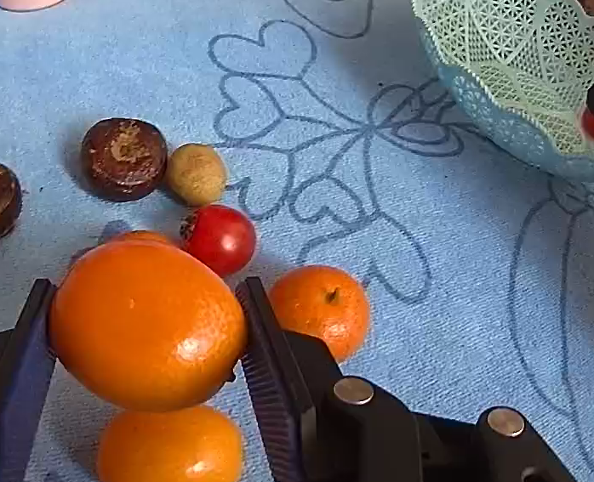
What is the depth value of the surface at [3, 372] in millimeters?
73 mm or so.
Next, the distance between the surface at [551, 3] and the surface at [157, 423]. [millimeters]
approx 412 mm
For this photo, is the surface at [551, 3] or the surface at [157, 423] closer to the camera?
The surface at [157, 423], I think.
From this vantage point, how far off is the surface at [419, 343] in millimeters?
The depth is 216 mm.
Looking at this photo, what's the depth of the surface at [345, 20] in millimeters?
It's 359 mm away.
